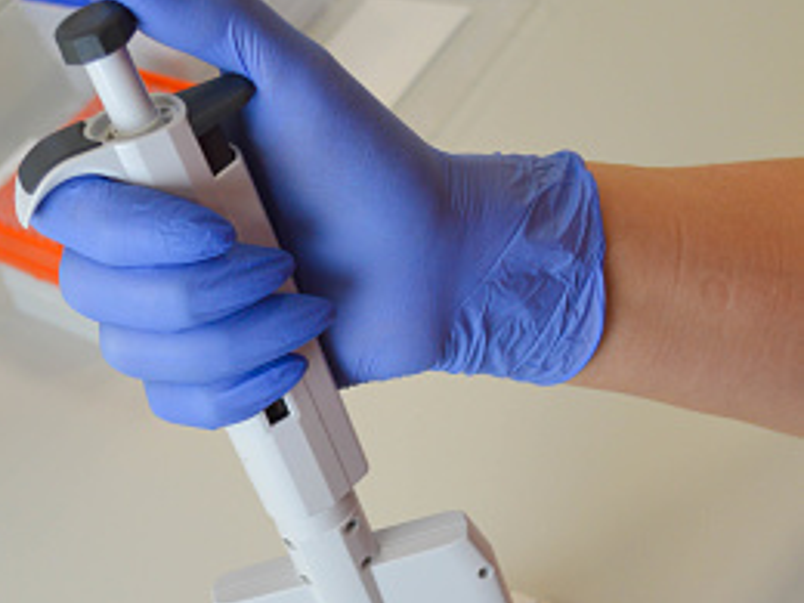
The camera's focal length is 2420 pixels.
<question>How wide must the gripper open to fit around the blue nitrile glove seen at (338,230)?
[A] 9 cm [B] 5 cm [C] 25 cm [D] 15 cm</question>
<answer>A</answer>
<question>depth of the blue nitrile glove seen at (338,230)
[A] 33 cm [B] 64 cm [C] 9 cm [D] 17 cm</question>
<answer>B</answer>
